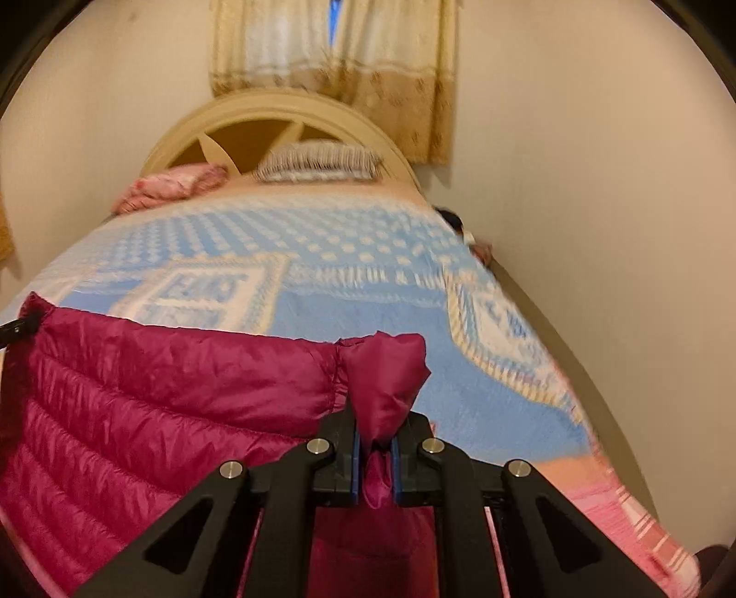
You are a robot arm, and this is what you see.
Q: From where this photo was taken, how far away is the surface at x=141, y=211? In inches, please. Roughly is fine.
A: ~35 inches.
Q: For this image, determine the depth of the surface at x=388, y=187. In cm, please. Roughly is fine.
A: ~114 centimeters.
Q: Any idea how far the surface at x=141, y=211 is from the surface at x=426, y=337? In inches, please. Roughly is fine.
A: ~51 inches.
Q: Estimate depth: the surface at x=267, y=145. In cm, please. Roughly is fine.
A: ~128 centimeters.
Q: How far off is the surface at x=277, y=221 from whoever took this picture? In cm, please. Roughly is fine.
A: ~69 centimeters.
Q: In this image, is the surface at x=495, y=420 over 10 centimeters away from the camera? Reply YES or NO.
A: YES.
